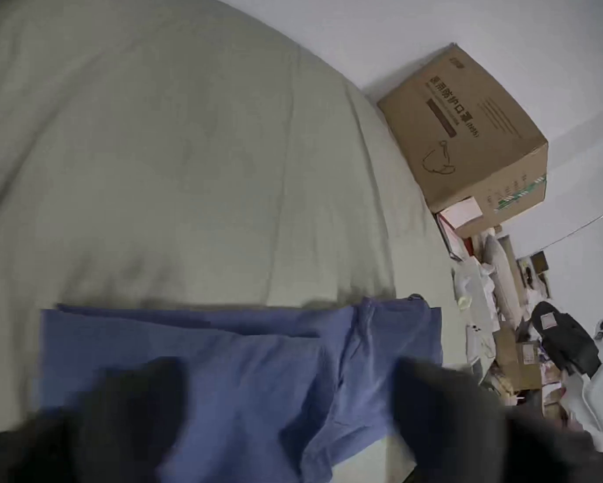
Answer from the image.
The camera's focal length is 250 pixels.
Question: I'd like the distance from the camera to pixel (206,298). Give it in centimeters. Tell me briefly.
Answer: From where the picture was taken, pixel (206,298) is about 18.0 centimeters away.

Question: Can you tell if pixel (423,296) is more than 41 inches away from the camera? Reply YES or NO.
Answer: NO

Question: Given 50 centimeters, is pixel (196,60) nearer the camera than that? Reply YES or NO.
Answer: YES

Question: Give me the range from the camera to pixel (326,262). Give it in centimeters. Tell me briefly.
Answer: The z-distance from the camera to pixel (326,262) is 29.0 centimeters.

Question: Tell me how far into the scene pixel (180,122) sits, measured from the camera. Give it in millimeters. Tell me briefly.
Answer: The z-distance from the camera to pixel (180,122) is 232 millimeters.

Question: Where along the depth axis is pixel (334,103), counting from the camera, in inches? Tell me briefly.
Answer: Pixel (334,103) appears at a camera distance of 22.9 inches.

